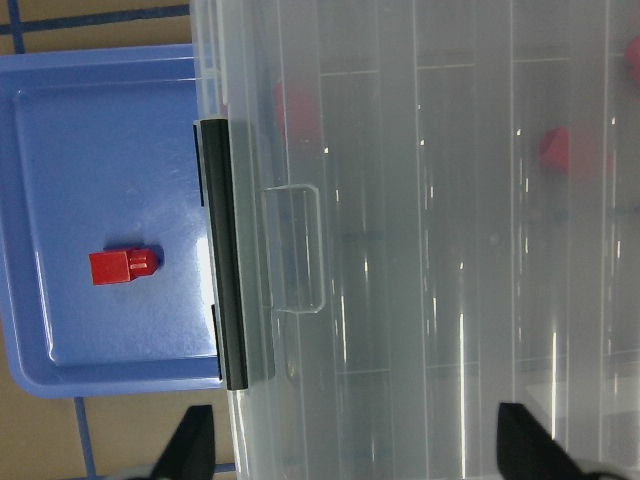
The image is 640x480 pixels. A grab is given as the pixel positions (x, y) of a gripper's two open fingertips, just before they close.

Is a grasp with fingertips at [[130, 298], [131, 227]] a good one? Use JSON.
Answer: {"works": true}

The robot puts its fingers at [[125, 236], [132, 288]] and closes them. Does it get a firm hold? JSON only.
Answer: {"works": true}

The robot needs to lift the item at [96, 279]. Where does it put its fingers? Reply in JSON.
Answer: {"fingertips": [[126, 237], [131, 287]]}

